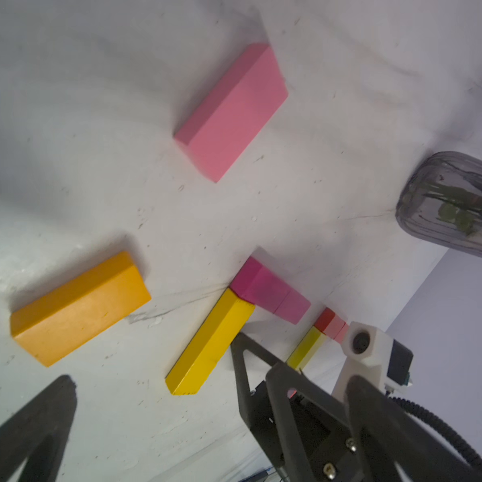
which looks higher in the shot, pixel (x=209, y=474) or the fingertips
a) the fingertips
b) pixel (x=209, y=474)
a)
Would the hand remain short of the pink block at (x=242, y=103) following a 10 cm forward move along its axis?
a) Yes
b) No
b)
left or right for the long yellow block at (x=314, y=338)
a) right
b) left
a)
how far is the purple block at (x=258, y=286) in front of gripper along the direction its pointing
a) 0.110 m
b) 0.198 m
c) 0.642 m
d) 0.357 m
a)
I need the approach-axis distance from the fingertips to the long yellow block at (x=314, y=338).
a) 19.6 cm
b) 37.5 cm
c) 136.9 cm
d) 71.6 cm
a)
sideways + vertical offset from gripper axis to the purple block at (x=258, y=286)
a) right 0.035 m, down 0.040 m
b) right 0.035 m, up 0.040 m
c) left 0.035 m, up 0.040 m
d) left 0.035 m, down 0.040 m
a)
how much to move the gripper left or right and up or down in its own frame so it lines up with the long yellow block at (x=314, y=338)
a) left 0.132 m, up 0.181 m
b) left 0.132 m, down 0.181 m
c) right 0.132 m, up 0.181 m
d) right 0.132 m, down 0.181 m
d)
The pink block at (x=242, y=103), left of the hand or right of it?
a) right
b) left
a)
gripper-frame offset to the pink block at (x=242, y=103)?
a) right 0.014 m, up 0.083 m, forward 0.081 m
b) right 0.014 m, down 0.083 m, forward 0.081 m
a)
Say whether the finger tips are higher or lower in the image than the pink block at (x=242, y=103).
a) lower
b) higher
a)
